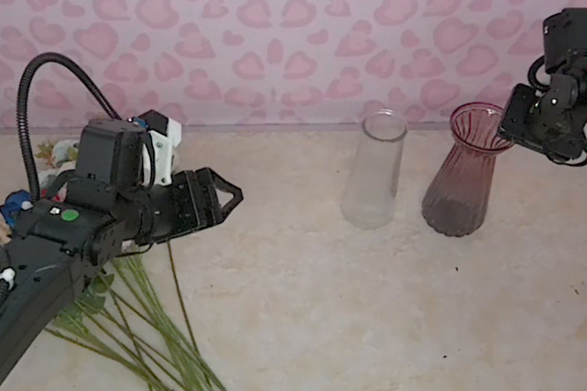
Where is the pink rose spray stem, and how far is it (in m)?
(123, 318), 0.967 m
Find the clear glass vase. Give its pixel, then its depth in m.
(368, 198), 1.091 m
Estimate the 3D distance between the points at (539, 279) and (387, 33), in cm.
46.8
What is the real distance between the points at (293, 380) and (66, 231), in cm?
47.7
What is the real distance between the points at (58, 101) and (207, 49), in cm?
30.1
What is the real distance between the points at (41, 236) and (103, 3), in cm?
59.9
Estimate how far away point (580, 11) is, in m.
0.705
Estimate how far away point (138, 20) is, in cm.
109.3
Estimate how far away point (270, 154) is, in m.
1.207
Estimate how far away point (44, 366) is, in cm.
94.3
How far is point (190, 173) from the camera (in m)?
0.723
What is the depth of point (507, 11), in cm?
108.5
